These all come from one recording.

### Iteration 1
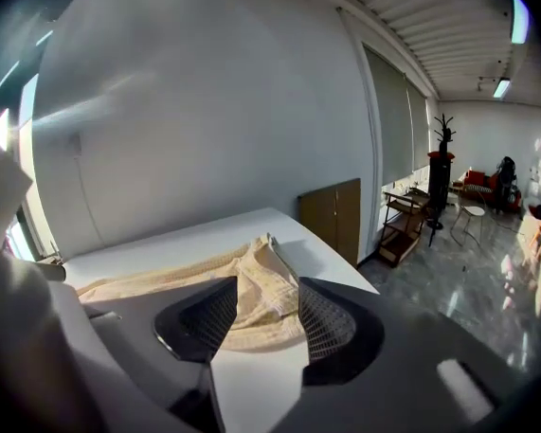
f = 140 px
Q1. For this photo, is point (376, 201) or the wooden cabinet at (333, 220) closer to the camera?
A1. wooden cabinet at (333, 220)

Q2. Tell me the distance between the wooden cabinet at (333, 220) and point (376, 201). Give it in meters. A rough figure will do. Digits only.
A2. 0.64

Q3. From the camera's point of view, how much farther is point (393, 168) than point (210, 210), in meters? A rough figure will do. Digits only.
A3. 0.91


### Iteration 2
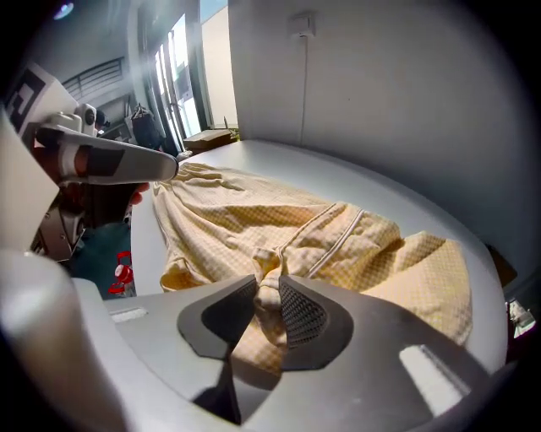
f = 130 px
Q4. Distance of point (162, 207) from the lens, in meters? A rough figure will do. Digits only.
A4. 0.23

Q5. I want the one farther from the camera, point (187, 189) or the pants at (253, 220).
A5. point (187, 189)

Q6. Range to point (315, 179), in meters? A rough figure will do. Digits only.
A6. 0.30

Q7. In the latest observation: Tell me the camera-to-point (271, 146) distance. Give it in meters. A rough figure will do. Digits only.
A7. 0.53

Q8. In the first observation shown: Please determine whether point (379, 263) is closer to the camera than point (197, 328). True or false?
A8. False.

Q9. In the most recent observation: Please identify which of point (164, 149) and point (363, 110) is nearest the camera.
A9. point (363, 110)

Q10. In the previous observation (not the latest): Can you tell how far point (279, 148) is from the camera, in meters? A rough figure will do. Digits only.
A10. 0.68

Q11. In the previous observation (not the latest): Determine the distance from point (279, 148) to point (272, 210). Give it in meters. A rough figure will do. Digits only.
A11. 0.36

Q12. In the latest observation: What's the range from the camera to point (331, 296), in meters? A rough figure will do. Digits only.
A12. 0.06

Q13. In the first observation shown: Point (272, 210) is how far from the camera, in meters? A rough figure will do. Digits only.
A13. 0.54

